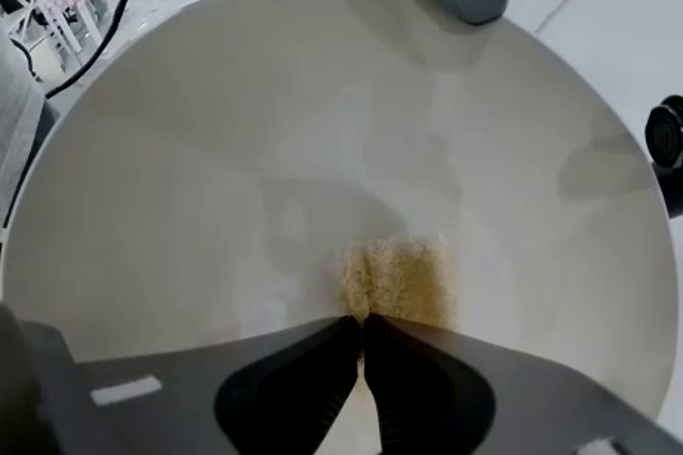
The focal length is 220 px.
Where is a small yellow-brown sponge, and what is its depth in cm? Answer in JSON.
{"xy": [397, 279], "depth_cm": 9.8}
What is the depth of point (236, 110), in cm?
9.5
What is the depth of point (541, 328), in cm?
10.9
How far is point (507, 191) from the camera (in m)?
0.103
